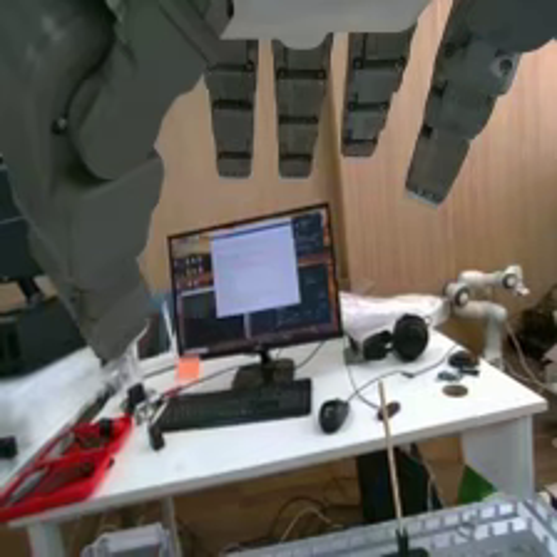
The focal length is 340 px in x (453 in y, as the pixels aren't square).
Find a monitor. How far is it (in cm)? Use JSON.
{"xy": [259, 284], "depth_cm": 109.7}
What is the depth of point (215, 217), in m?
2.598
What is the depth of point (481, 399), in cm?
79.8
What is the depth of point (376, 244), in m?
2.507
